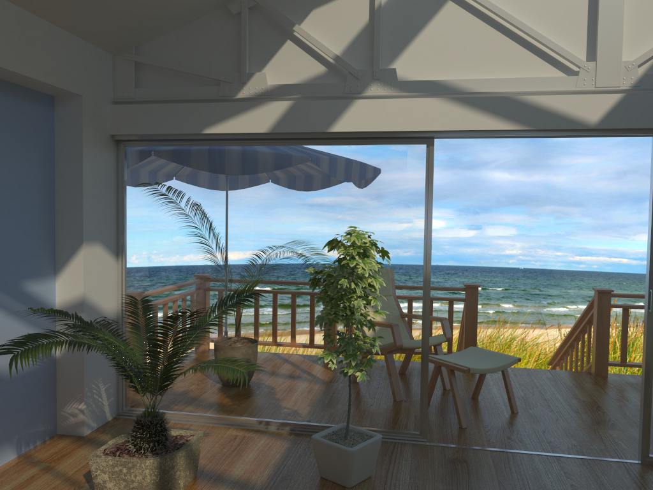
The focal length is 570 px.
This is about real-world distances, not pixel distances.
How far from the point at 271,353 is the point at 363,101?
5.86 feet

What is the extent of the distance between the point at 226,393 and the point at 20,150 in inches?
80.0

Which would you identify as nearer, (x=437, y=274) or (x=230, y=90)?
(x=230, y=90)

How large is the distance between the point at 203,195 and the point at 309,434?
1777 millimetres

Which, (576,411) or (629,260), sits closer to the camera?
(576,411)

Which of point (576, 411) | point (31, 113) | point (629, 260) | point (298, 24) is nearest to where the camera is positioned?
point (31, 113)

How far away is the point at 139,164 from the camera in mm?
3995

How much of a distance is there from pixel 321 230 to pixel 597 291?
301 centimetres

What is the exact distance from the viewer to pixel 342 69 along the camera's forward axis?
3.68m

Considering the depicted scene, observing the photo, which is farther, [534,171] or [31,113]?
[534,171]

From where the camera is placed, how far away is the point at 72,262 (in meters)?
3.65

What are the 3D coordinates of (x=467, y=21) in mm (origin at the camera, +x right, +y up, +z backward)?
(876, 1392, -3522)

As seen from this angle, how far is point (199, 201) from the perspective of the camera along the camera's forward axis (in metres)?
3.92

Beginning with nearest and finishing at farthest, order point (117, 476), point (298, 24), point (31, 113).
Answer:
point (117, 476)
point (31, 113)
point (298, 24)

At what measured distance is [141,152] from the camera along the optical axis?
3985 millimetres

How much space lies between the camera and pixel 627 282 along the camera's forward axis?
30.4ft

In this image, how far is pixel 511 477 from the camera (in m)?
3.20

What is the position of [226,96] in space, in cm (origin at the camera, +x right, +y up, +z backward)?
(-67, 99, -377)

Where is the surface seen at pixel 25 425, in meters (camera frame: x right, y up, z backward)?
(-1.83, -1.10, -3.44)

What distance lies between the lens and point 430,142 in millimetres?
3598

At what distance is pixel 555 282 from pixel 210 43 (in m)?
7.77

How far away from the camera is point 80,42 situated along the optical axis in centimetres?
355

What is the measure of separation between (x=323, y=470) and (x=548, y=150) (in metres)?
8.04
